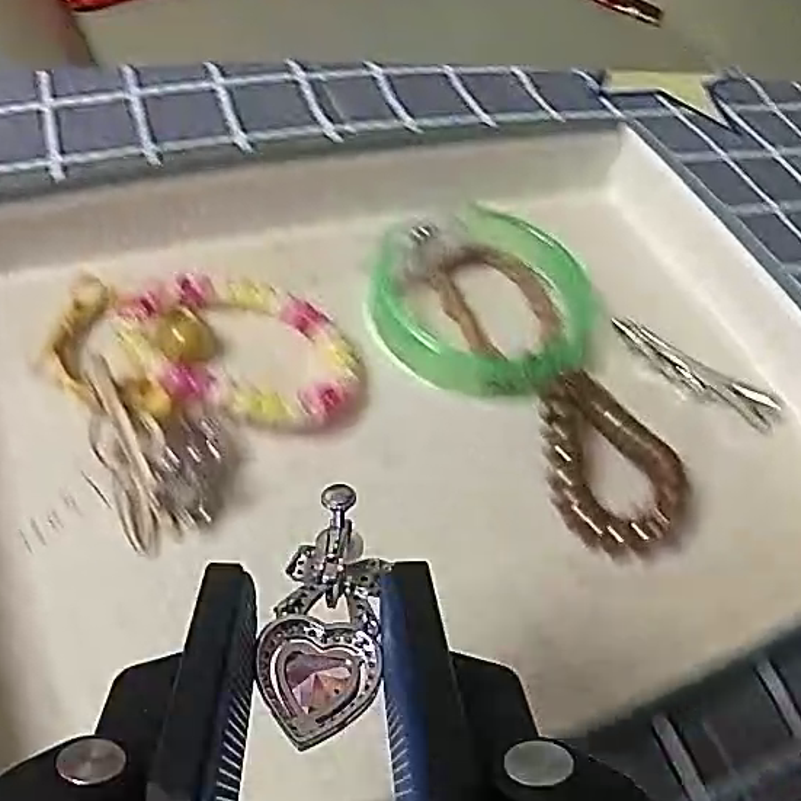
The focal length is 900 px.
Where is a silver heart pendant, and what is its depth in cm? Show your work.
Position in the image: (321, 675)
Endpoints: (282, 613), (353, 720)
Size in the image = sqrt((353 - 282)^2 + (720 - 613)^2) = 128 px
True size: about 1.9 cm
Depth = focal length * true size / size in the image = 900 * 1.9 / 128 = 13.4 cm
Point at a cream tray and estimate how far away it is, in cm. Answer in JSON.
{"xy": [22, 602], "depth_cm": 20.9}
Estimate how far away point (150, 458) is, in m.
0.239
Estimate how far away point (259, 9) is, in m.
0.686
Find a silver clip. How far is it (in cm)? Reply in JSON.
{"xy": [676, 367], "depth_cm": 29.1}
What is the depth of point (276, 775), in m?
0.187
